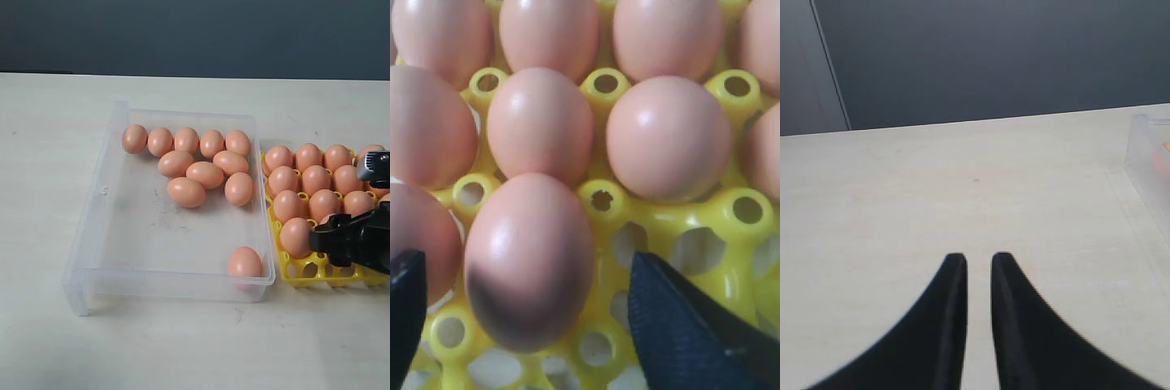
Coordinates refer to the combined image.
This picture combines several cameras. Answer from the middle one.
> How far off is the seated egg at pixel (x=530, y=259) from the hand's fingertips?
0.010 meters
